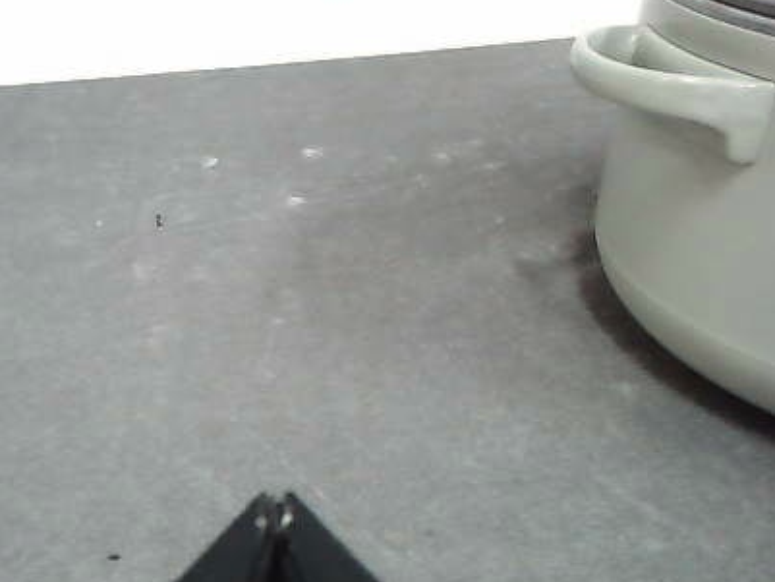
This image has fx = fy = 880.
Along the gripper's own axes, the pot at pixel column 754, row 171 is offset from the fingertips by 14 cm to the right, 3 cm up and 15 cm forward.
